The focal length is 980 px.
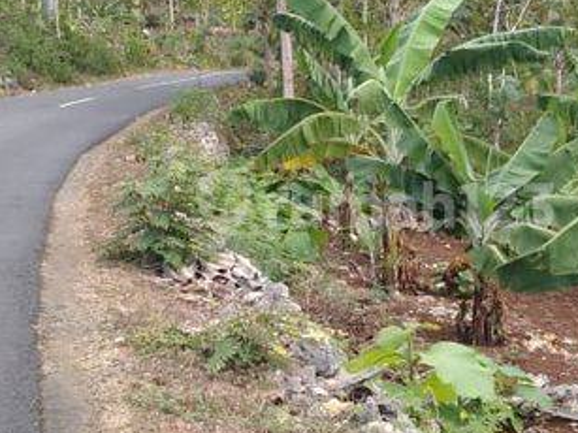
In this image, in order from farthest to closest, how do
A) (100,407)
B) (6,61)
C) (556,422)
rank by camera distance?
(6,61)
(556,422)
(100,407)

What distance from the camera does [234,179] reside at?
411 inches

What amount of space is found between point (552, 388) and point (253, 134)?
10021 mm

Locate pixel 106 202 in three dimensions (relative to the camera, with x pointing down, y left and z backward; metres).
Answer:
(-0.15, 1.98, -10.86)

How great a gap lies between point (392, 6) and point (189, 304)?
279 inches

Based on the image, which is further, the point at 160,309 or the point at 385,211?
the point at 385,211

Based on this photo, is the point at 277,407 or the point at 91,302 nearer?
the point at 277,407

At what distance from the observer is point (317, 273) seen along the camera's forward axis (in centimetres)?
965

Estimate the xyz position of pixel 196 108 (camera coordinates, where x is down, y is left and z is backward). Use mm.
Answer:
(-1944, 1640, -17723)

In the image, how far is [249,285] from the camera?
8334mm

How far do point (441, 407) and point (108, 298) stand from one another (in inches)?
108

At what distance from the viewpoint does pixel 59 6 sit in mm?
33570

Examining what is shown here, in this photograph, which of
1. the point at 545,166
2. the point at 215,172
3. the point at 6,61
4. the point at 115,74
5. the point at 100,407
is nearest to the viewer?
the point at 100,407

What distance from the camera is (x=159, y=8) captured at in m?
43.9

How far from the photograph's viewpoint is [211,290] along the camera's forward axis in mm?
8082

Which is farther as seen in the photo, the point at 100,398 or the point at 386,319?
the point at 386,319

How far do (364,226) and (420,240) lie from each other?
396 cm

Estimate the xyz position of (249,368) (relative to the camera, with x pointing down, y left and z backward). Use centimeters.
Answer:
(95, 24, -619)

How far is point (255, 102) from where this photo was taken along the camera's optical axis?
998 centimetres

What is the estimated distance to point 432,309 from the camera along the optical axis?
9.93 metres

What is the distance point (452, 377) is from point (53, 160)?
9.56 m

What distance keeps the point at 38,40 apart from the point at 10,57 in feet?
6.14

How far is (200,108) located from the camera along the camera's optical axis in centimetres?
1781
